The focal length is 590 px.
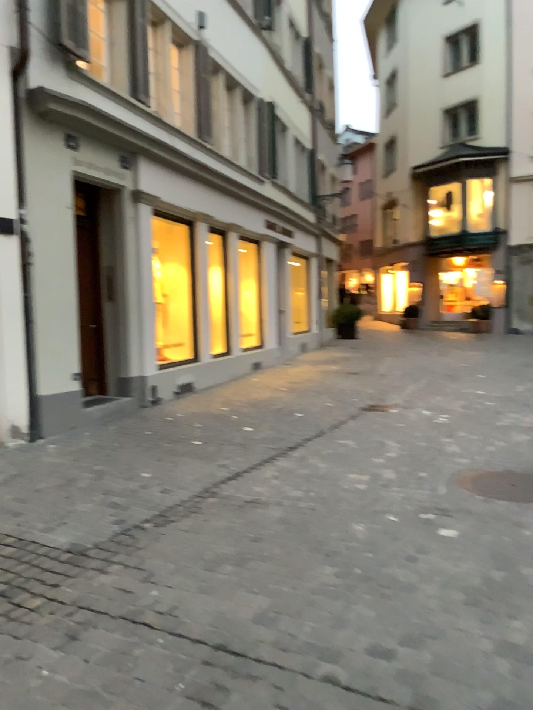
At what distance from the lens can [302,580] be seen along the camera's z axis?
271 centimetres

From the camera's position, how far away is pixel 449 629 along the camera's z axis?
2.28m

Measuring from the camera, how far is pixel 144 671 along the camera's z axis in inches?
81.7

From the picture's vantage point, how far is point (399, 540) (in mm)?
3107

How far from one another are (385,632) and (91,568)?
1500 millimetres

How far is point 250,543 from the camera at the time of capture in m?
3.16

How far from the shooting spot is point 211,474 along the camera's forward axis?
4.53 metres

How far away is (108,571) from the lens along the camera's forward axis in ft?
9.53

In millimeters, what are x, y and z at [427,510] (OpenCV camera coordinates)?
(977, 984, 3533)

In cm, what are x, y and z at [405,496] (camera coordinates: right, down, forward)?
(91, 97, 379)

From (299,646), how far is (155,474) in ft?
8.38

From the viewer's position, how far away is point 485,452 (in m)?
4.69

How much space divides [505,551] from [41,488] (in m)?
3.12

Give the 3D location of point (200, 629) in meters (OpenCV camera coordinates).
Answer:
(-0.26, 1.13, 2.34)

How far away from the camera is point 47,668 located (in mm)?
2121
